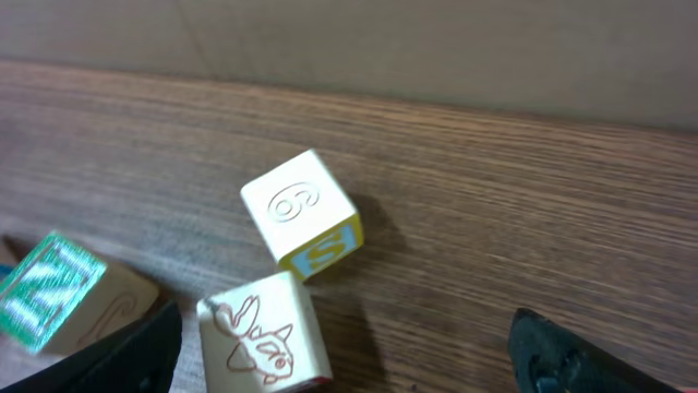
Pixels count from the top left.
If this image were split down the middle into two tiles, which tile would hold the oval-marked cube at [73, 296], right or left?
Left
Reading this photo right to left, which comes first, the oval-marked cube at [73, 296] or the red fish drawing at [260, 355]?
The red fish drawing
